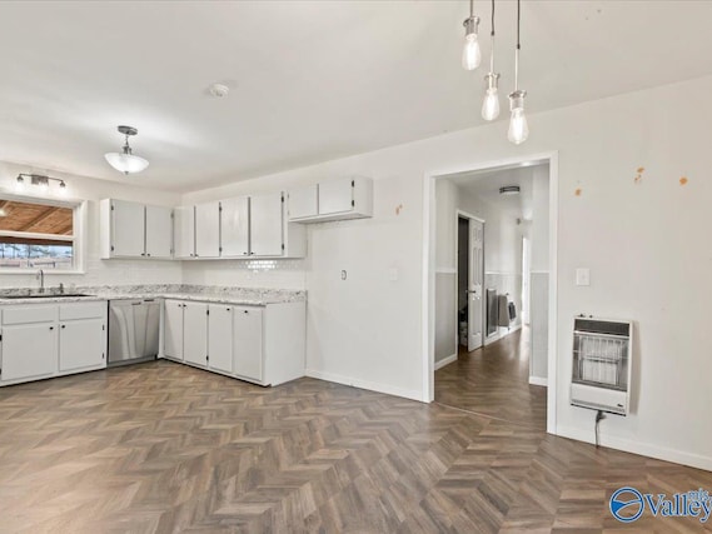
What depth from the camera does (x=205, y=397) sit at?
3861 mm

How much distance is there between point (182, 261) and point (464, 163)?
16.0 feet

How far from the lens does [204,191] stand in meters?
6.08

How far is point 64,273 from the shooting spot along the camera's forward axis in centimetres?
502

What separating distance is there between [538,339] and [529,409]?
1171mm

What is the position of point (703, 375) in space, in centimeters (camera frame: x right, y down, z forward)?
(226, 71, 267)

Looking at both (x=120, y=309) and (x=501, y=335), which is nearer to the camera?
(x=120, y=309)

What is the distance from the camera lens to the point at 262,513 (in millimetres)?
2033

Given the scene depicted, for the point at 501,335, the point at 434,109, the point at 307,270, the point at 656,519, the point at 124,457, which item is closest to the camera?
the point at 656,519

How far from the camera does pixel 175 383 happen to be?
14.2ft

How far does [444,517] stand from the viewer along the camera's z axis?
2.06m

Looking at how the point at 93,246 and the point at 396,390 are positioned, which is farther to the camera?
the point at 93,246

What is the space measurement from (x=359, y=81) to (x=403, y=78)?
294 mm

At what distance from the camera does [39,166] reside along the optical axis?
4761 millimetres

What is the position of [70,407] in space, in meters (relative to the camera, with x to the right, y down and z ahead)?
(-2.63, 1.29, 3.51)

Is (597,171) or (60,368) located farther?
(60,368)

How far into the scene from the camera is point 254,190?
5.40 metres

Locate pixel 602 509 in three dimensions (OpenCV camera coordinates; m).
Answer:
(1.32, 1.30, 2.17)

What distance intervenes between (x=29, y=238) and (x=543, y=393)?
636 cm

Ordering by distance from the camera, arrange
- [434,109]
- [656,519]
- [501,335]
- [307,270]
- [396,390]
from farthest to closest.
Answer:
[501,335] > [307,270] > [396,390] > [434,109] > [656,519]

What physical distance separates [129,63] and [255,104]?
0.90 metres

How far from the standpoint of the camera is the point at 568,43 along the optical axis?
7.40 feet

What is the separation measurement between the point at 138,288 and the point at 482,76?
5459mm
